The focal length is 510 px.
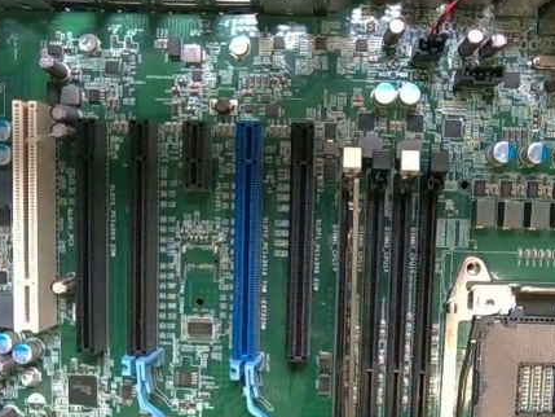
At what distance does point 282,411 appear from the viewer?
0.201m

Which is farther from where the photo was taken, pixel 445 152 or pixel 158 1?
pixel 158 1

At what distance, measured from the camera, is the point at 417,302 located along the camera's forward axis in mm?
195

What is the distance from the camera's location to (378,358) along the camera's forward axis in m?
0.196

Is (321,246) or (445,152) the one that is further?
(321,246)

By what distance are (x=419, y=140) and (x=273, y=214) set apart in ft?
0.206

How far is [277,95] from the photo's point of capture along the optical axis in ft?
0.665

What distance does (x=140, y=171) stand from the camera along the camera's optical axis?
0.197m

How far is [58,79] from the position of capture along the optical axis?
20.8cm

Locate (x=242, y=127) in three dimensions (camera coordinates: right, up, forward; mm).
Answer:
(-13, 30, 194)

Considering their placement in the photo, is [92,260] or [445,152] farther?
[92,260]

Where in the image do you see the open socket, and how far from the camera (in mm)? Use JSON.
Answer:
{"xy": [538, 383], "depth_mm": 192}

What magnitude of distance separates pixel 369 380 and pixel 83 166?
0.137m

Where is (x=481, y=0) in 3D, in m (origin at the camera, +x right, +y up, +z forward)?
(0.076, 0.077, 0.190)

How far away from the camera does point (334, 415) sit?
199mm

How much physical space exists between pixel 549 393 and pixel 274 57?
0.172 meters

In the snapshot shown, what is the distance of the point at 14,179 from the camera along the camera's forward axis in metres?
0.194

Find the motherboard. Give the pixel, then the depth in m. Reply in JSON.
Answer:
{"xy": [210, 294], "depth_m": 0.204}

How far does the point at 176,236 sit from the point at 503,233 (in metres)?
0.129
